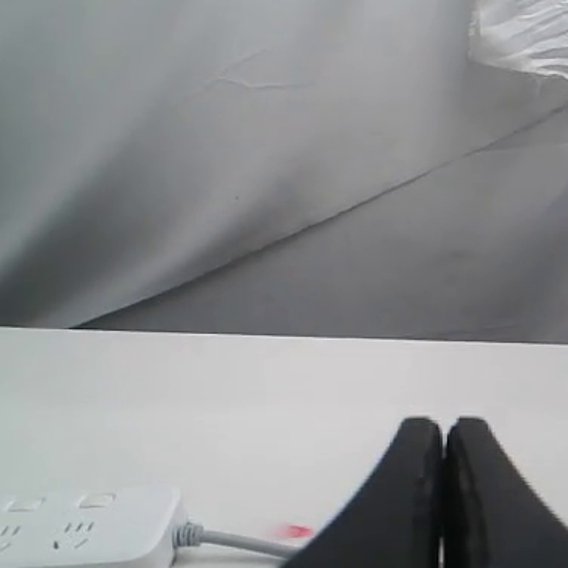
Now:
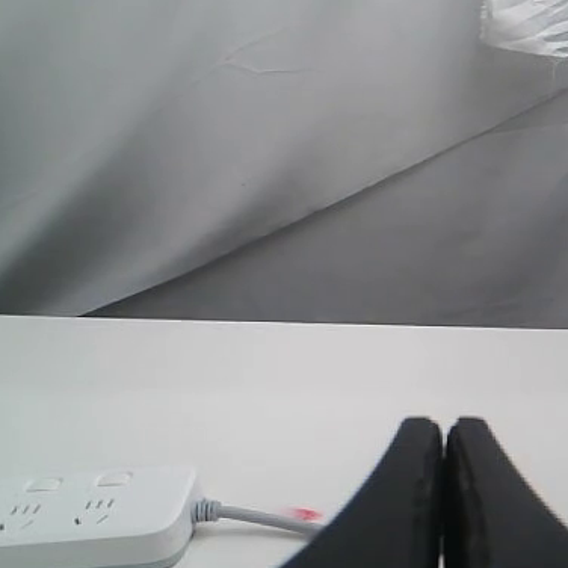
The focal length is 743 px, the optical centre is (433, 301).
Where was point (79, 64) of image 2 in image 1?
[73, 77]
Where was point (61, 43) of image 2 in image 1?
[55, 55]
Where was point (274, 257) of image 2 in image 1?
[267, 272]
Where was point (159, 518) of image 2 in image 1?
[140, 542]
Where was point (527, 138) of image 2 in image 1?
[522, 154]
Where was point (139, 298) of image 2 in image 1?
[132, 310]
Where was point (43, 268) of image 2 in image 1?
[33, 281]
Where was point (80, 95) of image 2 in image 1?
[74, 108]
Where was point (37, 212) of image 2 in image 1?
[28, 224]
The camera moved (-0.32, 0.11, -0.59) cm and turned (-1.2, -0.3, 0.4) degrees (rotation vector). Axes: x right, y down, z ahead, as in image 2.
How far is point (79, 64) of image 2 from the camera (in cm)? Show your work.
In image 1: (73, 77)
Lens distortion: small
Corrected for the turn = (73, 77) rotated by (1.2, 0.3, -0.4) degrees = (74, 63)
Disparity in x = 74 − 79 = -5 px, too small to triangulate
Depth by eye ≈ 95.8 cm
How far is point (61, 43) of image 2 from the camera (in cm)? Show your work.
In image 1: (55, 55)
Lens distortion: small
Corrected for the turn = (55, 55) rotated by (1.2, 0.3, -0.4) degrees = (55, 41)
Disparity in x = 55 − 61 = -6 px, too small to triangulate
Depth by eye ≈ 94.8 cm
